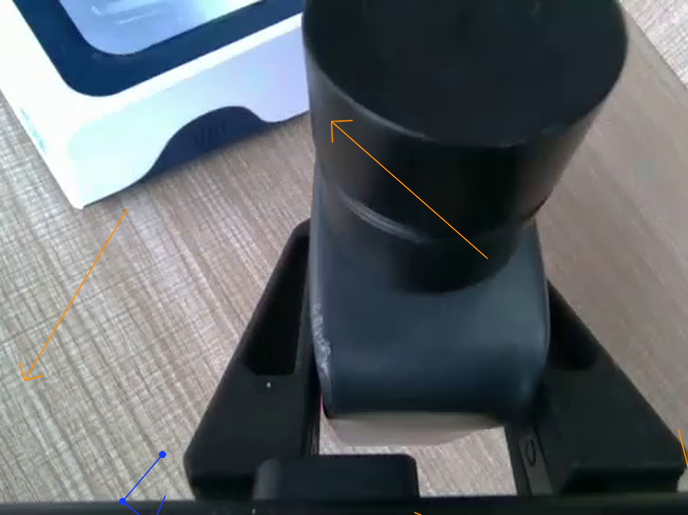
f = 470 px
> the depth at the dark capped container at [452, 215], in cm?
5cm
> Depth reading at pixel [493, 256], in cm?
7cm
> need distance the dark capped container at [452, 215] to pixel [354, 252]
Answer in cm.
2cm
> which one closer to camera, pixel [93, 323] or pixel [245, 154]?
pixel [93, 323]
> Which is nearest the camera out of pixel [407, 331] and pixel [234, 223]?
pixel [407, 331]
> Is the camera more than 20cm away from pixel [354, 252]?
no
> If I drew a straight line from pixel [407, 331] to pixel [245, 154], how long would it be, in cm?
16cm
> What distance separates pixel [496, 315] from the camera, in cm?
7cm
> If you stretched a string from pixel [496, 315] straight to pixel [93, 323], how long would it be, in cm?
16cm
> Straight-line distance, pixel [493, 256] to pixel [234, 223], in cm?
15cm
